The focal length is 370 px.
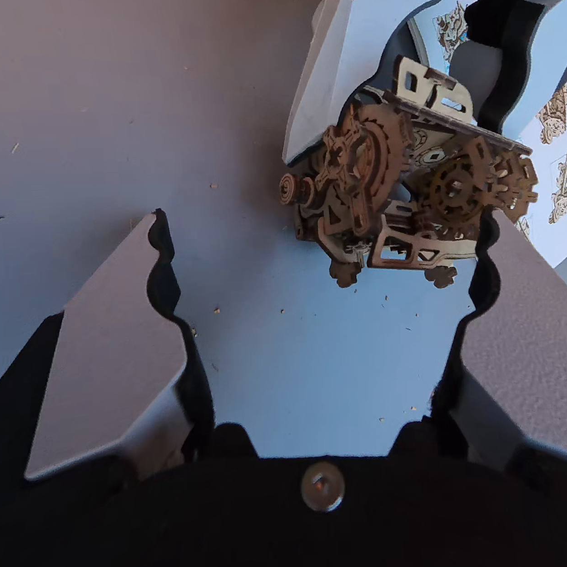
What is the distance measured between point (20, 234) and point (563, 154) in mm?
325

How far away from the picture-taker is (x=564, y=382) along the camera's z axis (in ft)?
0.21

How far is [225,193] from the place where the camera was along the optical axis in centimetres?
16.9

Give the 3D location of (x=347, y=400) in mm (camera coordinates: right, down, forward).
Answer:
(37, 62, 209)

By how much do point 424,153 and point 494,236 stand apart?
0.05 metres

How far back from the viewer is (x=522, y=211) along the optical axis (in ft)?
0.45

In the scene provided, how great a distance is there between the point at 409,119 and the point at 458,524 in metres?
0.10

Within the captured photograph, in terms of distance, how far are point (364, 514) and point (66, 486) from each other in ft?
0.14

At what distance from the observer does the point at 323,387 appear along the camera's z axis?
202mm

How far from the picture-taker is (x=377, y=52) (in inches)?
4.41

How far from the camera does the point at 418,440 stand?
0.06 metres

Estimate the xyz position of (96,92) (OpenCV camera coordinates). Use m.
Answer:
(-0.072, -0.076, 0.145)

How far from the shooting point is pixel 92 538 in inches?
2.13

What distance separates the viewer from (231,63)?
0.16 metres

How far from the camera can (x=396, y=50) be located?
7.53 inches

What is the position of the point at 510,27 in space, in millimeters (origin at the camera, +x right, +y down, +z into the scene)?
(93, -104, 125)
